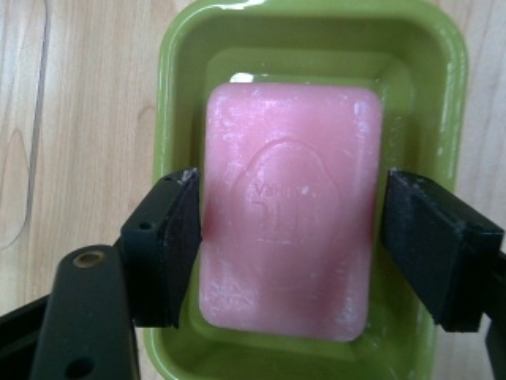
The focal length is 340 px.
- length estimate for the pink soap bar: 6.0 cm
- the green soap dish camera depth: 10.7 cm
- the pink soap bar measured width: 4.2 cm
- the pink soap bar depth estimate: 8.1 cm
